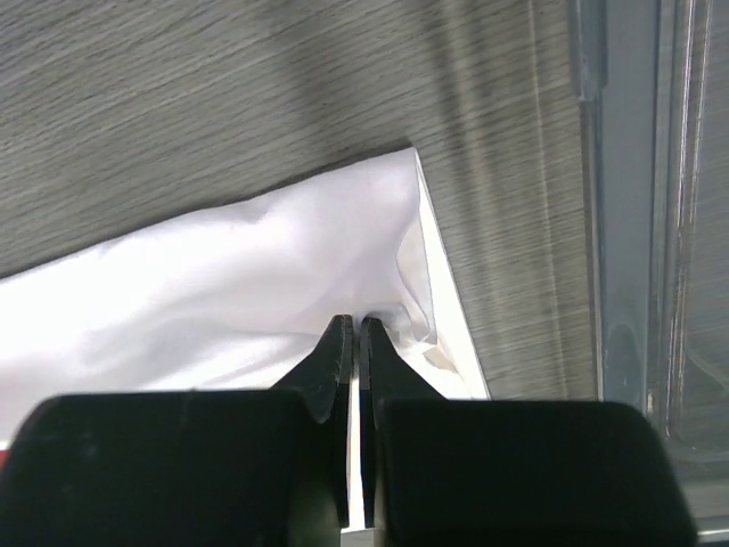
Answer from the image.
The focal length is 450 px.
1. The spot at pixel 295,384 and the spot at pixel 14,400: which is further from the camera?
the spot at pixel 14,400
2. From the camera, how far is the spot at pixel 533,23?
about 15.6 cm
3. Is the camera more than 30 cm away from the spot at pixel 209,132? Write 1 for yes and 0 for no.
0
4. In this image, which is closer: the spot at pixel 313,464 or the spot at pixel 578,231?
the spot at pixel 313,464
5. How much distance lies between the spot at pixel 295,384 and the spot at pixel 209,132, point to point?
about 13.6 cm
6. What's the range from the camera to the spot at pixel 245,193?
about 19.5 cm
